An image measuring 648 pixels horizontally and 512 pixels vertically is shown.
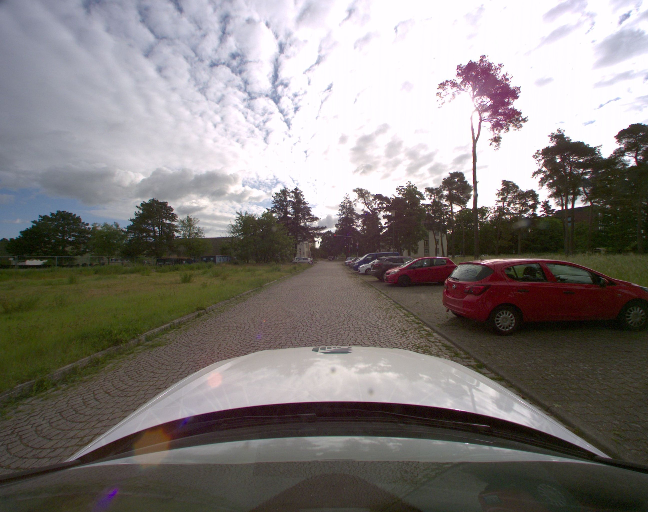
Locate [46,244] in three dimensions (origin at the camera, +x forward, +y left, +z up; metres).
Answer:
(67.64, 78.74, 2.70)

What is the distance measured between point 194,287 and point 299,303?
26.2 feet

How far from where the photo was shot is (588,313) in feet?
15.6

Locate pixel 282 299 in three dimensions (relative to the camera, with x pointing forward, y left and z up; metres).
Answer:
(9.17, 1.75, -1.67)

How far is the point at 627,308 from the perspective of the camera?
474 centimetres

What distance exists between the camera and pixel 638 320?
15.6 feet

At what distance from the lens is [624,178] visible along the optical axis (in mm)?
36784

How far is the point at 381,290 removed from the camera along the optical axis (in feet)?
37.3

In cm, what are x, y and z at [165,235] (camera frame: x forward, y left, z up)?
(6638, 4473, 521)

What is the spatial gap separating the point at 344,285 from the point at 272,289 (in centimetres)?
384

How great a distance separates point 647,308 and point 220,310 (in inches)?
401

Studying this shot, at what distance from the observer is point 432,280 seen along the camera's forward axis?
12457 mm

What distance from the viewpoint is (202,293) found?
9.66 meters

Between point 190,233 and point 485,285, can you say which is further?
point 190,233

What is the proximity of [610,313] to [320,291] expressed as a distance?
8666 millimetres

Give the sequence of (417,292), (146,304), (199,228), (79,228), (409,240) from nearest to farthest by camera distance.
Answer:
(146,304) → (417,292) → (409,240) → (199,228) → (79,228)

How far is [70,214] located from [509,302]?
109 meters

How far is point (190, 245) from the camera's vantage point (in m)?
72.9

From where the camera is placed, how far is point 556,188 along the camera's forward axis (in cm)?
4054

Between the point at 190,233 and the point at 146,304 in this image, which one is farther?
the point at 190,233

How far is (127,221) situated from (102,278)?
58681 millimetres

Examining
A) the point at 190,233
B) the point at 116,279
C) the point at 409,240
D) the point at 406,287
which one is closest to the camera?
the point at 406,287
